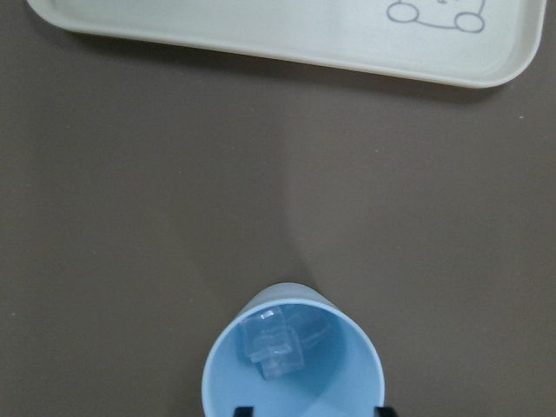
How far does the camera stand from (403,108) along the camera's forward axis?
0.247m

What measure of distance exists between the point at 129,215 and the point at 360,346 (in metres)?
0.155

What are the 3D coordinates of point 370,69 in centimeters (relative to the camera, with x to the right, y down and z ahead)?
(5.4, -8.2, 23.9)

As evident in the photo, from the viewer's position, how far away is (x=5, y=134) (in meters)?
0.246

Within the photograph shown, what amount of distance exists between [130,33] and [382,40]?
152mm

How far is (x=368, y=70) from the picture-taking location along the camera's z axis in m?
0.239

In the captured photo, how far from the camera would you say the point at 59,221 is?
0.248 meters

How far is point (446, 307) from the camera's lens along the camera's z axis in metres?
0.250

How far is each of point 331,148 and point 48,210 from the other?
17.9cm

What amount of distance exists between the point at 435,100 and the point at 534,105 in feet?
0.203

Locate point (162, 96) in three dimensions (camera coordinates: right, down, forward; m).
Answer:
(-0.071, -0.068, 0.246)

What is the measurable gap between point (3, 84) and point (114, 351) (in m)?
0.178

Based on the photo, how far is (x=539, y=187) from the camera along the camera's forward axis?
0.249 meters

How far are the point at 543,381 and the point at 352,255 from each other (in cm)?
14.5

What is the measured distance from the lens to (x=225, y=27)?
24.4 centimetres

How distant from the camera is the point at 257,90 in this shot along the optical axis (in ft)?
0.809

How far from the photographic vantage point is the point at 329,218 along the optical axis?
0.249 metres

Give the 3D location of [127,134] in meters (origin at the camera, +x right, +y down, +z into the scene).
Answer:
(-0.093, -0.045, 0.247)
